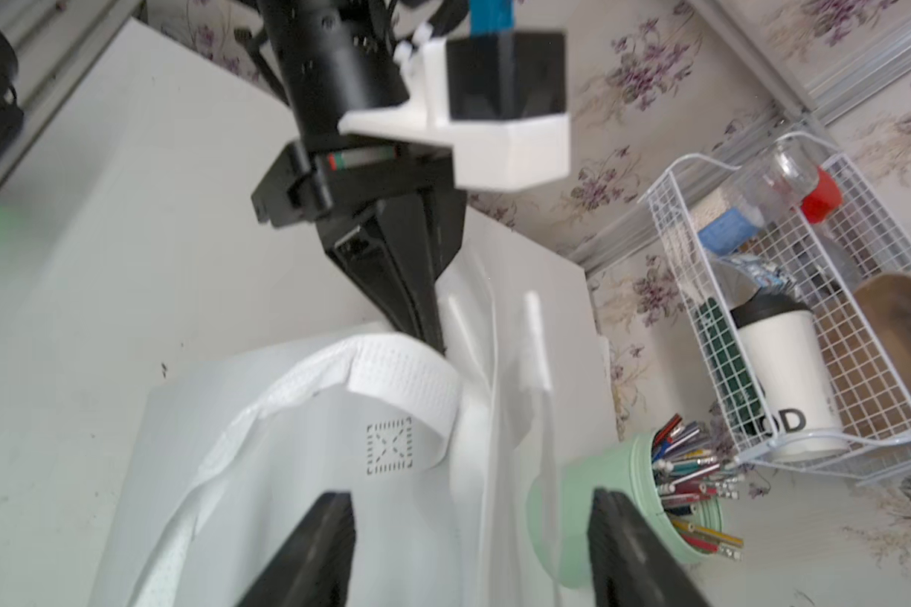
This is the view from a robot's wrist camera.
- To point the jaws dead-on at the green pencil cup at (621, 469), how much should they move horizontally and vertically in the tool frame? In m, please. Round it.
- It's 0.14 m right and 0.30 m down.
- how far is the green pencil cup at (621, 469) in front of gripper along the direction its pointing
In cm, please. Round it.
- Roughly 26 cm.
